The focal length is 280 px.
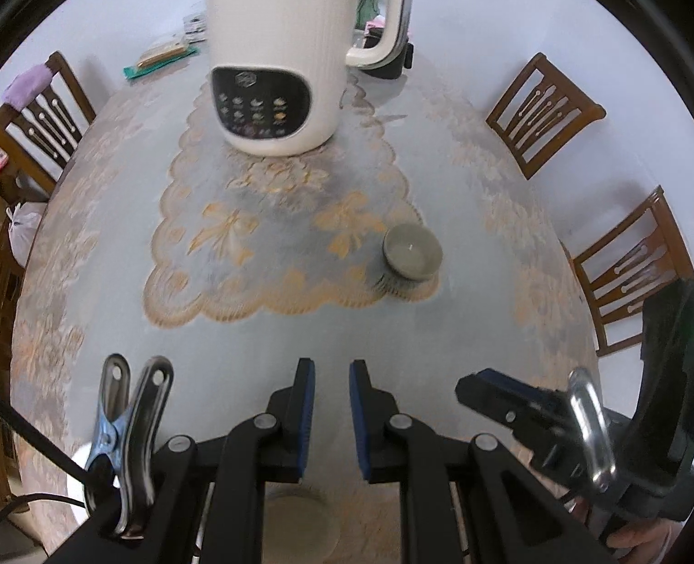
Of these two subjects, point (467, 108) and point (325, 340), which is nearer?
point (325, 340)

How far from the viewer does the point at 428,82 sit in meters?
0.496

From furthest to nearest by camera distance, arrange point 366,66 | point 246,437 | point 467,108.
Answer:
point 467,108, point 366,66, point 246,437

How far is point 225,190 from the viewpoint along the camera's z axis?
28.3 centimetres

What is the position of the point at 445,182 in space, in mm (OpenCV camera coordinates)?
(133, -135, 346)

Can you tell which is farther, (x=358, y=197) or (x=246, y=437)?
(x=358, y=197)

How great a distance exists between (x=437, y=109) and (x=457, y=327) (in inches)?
16.47

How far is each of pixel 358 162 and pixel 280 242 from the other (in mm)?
151

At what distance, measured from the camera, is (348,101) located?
15.61 inches

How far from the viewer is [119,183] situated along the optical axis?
268 millimetres

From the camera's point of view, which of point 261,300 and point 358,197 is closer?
point 261,300

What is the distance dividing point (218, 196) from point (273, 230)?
8.3cm

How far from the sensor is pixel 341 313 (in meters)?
0.247

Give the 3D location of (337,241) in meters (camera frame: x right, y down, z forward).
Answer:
(-0.009, -0.040, 0.277)

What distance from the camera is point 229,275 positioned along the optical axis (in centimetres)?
24.4

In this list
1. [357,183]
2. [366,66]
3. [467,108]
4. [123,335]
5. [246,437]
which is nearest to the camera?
[246,437]

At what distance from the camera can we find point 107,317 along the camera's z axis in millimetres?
203

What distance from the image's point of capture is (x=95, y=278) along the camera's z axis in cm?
21.5

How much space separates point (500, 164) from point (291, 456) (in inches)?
19.83

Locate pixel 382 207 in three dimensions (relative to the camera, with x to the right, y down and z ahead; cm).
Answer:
(4.0, -8.4, 30.6)

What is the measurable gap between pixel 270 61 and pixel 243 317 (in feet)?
0.771

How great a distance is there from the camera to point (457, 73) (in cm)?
92.8

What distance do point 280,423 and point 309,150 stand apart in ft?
1.059
